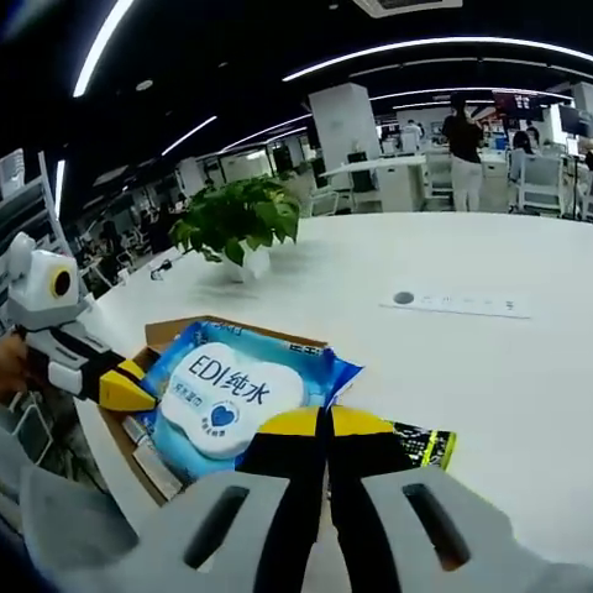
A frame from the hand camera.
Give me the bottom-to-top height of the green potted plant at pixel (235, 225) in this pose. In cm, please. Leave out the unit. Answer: 26.5
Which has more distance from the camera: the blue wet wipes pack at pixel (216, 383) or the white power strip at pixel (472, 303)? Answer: white power strip
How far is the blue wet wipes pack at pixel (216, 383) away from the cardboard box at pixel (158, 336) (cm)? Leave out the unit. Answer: 36.4
